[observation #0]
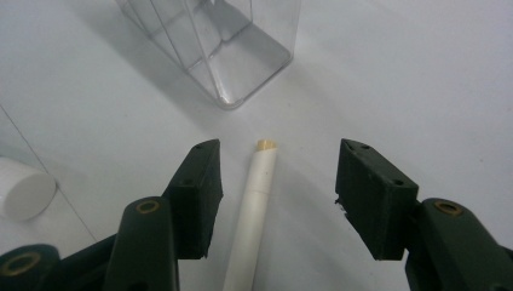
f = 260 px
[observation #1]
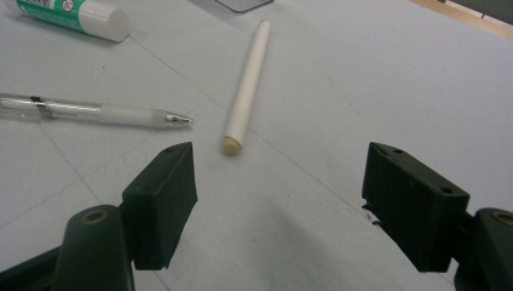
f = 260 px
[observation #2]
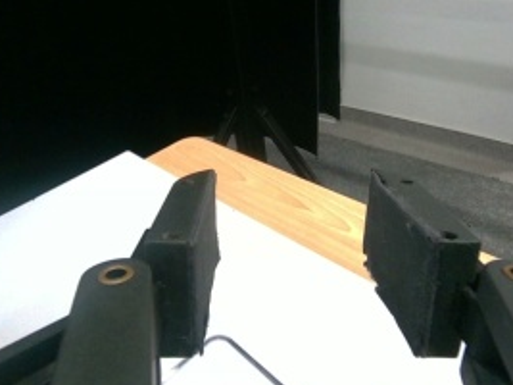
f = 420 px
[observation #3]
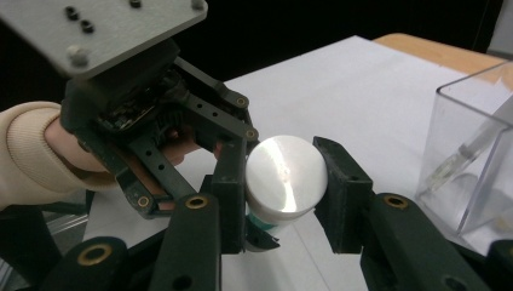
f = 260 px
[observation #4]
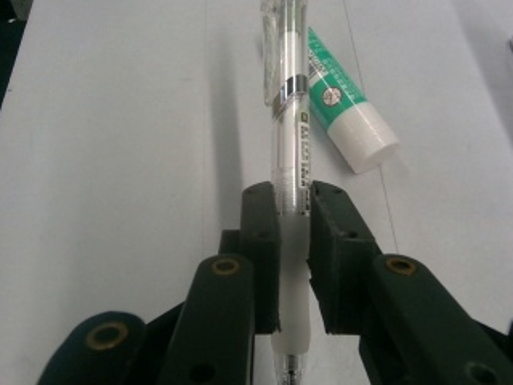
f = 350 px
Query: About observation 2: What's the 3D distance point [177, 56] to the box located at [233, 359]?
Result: 39.8 inches
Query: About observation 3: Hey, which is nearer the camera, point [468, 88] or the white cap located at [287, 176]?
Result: the white cap located at [287, 176]
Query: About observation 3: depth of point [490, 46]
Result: 58.5 inches
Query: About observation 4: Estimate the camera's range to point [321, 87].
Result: 6.8 inches
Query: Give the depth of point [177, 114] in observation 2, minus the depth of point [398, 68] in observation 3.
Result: 32.0 inches
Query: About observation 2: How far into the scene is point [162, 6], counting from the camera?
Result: 41.2 inches
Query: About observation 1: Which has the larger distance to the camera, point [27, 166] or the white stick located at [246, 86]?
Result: the white stick located at [246, 86]
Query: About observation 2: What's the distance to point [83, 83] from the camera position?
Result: 37.1 inches
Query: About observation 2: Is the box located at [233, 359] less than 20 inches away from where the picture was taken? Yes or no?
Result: yes
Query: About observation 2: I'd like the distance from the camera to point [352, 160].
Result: 65.4 inches
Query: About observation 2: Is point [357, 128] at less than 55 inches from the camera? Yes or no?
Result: no
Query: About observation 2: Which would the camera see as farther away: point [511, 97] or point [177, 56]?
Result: point [511, 97]
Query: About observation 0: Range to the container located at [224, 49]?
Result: 5.1 inches
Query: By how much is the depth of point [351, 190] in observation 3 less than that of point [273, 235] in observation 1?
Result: 2.4 inches
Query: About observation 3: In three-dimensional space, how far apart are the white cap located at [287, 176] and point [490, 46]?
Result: 79.1 inches
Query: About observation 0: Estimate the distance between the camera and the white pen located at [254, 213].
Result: 5.1 inches
